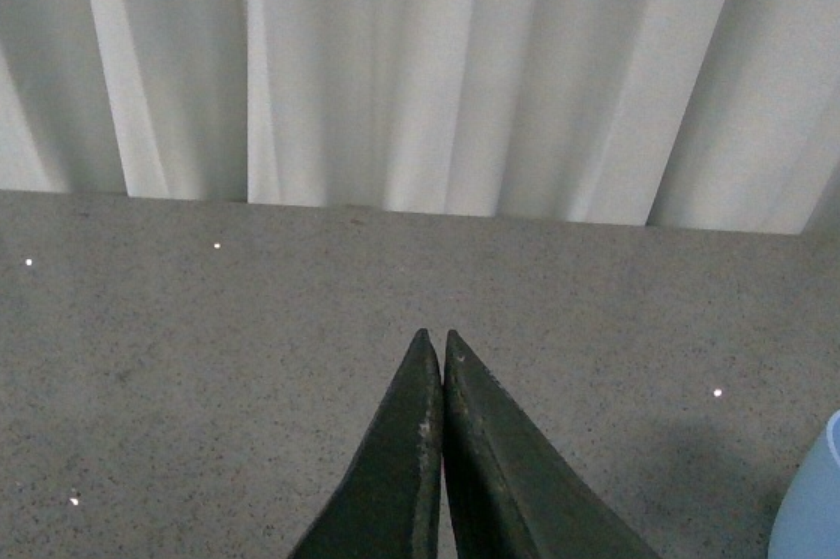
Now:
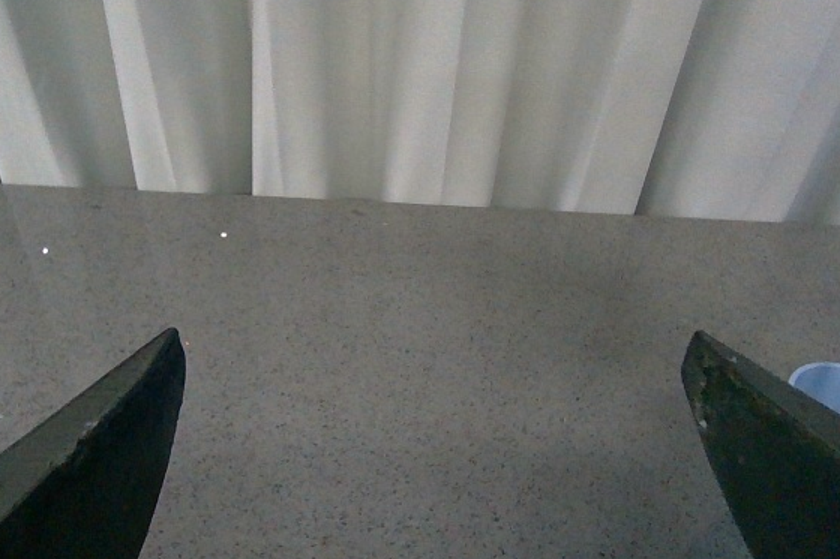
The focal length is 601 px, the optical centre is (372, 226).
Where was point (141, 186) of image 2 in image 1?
[132, 192]
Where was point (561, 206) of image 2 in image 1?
[570, 215]
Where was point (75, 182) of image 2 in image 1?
[63, 187]
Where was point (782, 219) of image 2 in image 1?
[801, 230]
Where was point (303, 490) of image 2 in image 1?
[297, 533]
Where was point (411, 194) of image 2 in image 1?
[414, 201]
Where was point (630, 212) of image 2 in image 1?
[642, 222]
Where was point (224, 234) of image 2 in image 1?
[217, 245]
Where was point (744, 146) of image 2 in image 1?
[763, 155]
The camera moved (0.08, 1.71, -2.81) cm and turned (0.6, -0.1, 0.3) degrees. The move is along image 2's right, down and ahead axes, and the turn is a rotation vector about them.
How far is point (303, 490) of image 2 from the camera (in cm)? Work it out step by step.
Same point in image 1: (297, 533)
Lens distortion: small
With the camera's turn undone = (297, 533) rotated by (-0.6, 0.1, -0.3) degrees = (299, 541)
Disparity in y = 541 − 490 = 51 px
Pixels from centre = 541 − 226 = 315 px
Depth = (focal length × move down − pixels from centre × move ahead) / disparity = (601 × 1.71 − 315 × (-2.81)) / 51 = (1027.71 − (-885.15)) / 51 = 1912.86 / 51 = 37.5 cm
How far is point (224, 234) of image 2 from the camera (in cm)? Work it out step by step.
Same point in image 1: (217, 245)
Lens distortion: small
With the camera's turn undone = (217, 245) rotated by (-0.6, 0.1, -0.3) degrees = (218, 252)
Disparity in y = 252 − 234 = 18 px
Pixels from centre = 252 − 226 = 26 px
Depth = (focal length × move down − pixels from centre × move ahead) / disparity = (601 × 1.71 − 26 × (-2.81)) / 18 = (1027.71 − (-73.06)) / 18 = 1100.77 / 18 = 61.2 cm
